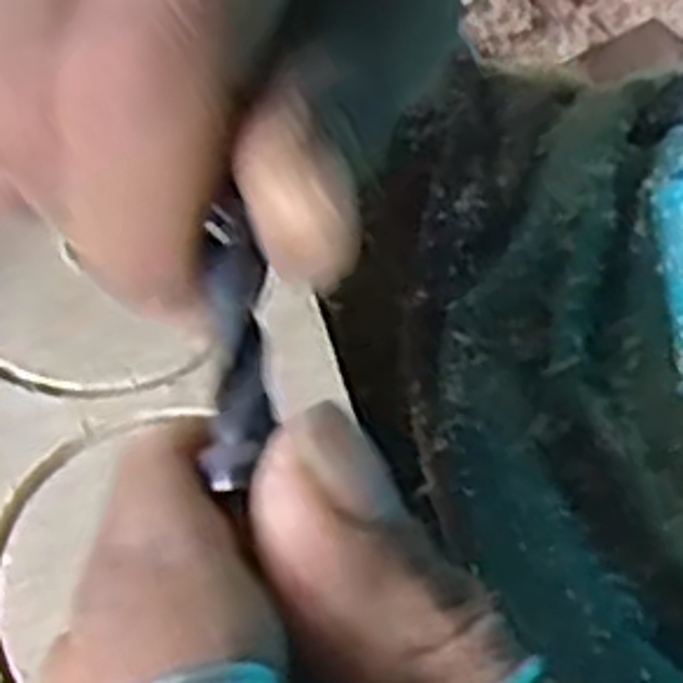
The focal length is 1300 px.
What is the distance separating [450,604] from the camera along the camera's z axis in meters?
0.14

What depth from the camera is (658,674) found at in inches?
10.35

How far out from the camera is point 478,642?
0.13 metres

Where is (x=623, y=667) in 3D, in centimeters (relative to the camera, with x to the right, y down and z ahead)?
(5.6, 6.6, 26.5)

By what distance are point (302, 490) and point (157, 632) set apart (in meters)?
0.02

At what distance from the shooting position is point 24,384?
234 mm

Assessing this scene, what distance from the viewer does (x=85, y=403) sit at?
233 mm

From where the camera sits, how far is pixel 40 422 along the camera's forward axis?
0.23m

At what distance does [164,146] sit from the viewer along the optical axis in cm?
14.7

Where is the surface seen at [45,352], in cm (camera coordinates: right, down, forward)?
(-5.5, 0.2, 23.8)

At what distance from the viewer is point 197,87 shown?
0.15 m

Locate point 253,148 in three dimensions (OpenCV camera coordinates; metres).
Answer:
(-0.010, -0.022, 0.151)

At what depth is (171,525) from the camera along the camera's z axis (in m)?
0.13
